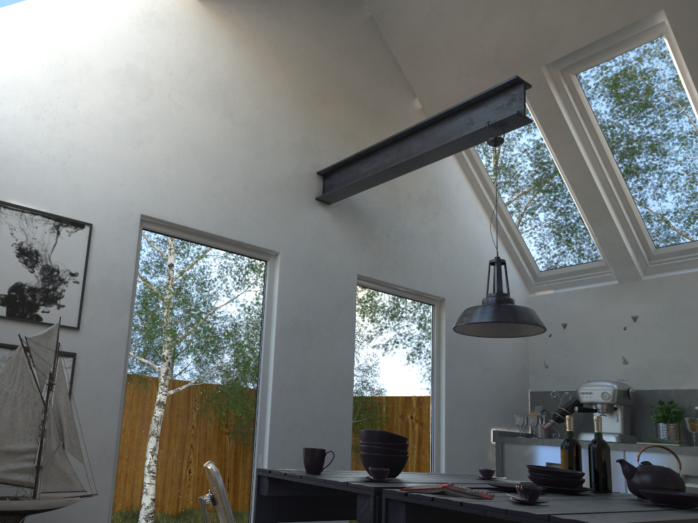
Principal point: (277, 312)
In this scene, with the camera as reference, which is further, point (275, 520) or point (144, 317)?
point (144, 317)

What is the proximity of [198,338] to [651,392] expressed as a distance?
3516 millimetres

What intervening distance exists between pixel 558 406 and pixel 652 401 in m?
0.66

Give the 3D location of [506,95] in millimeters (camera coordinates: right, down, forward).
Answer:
(1203, -1116, 3069)

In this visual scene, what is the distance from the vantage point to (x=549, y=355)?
5313 millimetres

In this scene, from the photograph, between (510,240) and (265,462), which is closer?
(265,462)

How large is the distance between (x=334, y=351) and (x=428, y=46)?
101 inches

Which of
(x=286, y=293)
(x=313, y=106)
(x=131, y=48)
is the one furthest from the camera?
(x=313, y=106)

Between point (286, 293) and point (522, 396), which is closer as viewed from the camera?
point (286, 293)

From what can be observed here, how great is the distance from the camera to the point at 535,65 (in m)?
4.27

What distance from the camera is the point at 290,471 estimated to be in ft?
8.84

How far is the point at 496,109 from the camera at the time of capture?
122 inches

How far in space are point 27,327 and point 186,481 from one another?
125 cm

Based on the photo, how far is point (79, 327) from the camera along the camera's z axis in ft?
10.2

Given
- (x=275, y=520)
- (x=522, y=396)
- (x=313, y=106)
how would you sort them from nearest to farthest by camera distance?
1. (x=275, y=520)
2. (x=313, y=106)
3. (x=522, y=396)

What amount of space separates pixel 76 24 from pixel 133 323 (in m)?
1.70

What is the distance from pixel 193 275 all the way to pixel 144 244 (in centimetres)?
35

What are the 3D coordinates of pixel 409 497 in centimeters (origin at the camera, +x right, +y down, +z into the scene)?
(45, 63, 201)

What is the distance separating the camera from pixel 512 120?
3.00 m

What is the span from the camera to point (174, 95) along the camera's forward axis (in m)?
3.63

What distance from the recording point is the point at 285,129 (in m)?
4.11

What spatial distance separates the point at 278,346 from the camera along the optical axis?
3.85 metres

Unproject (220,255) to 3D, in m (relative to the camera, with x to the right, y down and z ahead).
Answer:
(-0.34, -0.36, 3.79)
